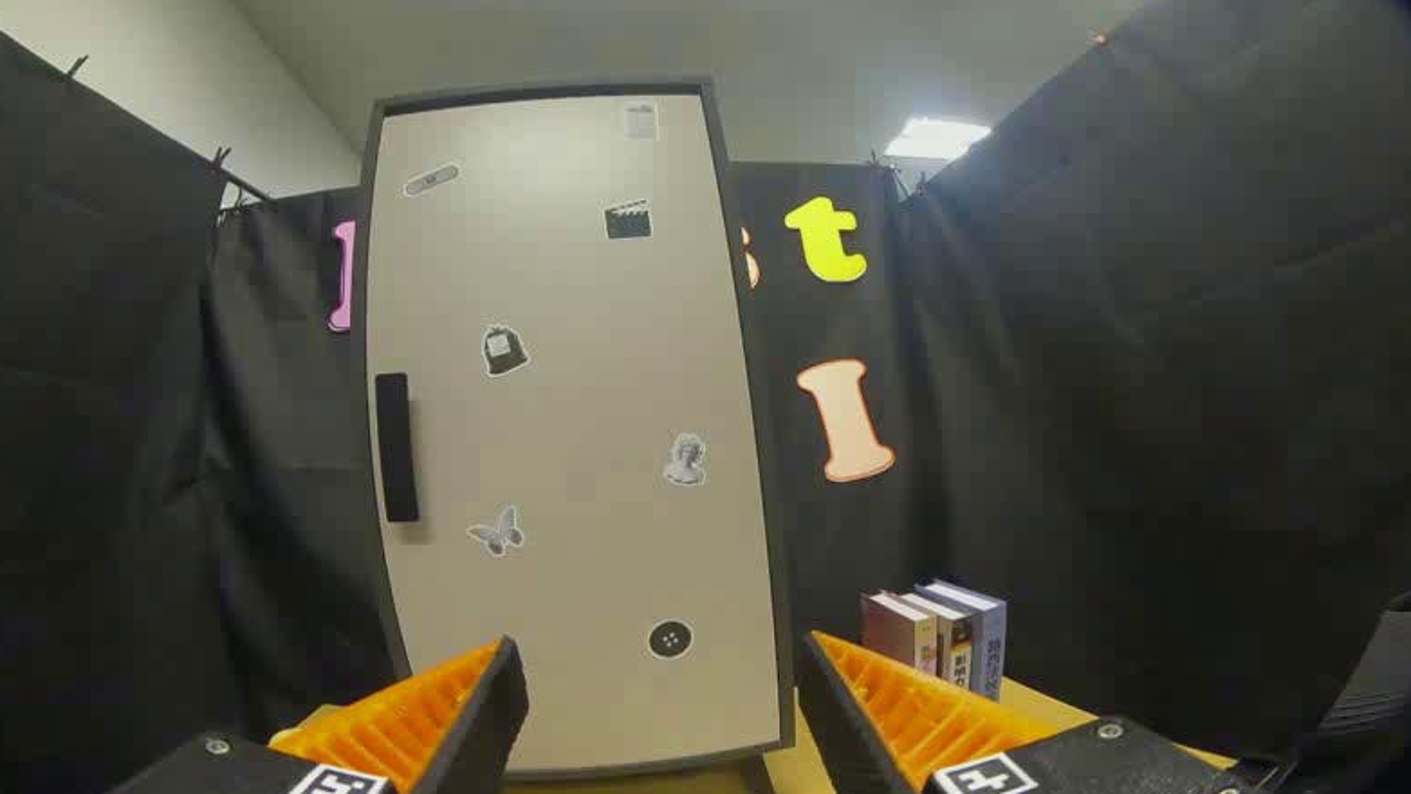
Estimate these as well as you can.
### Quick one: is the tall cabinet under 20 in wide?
yes

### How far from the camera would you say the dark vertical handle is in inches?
around 18.1 in

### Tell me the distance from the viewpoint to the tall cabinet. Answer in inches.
around 19.6 in

